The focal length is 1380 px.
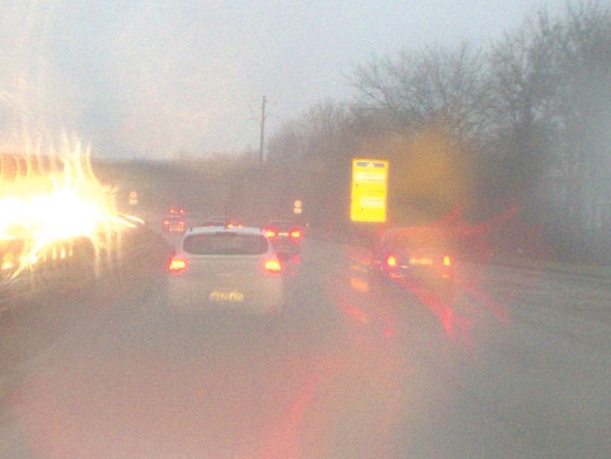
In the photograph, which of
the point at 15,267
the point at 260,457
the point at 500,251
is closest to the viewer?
the point at 260,457

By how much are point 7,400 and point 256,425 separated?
7.13 m

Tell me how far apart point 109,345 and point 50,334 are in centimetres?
89

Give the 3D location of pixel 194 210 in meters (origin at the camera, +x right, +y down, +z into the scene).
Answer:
(-1.48, -0.24, 18.52)

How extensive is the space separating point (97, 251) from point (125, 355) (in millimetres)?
14962

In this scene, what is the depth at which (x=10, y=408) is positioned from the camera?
1138cm

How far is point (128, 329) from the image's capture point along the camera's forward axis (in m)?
18.3

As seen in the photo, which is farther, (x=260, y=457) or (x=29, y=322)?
(x=29, y=322)

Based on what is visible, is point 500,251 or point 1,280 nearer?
point 1,280

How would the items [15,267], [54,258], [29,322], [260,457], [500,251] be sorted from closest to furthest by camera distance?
[260,457] → [29,322] → [15,267] → [54,258] → [500,251]

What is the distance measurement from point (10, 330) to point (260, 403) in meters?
3.52

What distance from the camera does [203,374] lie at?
18.5 meters

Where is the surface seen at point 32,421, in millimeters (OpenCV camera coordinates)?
(-2130, 1427, 10792)

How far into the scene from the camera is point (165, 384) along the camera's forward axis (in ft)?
60.6

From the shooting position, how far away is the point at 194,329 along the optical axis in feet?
60.6

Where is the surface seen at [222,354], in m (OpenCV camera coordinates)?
(-1.12, 1.60, 18.59)

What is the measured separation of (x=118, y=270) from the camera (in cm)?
1839

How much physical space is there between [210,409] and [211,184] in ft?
9.48

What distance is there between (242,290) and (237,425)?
1.72 m

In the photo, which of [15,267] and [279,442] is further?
[15,267]

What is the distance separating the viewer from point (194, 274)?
732 inches

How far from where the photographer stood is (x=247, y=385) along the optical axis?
18.5 m

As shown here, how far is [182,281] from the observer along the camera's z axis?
61.0ft
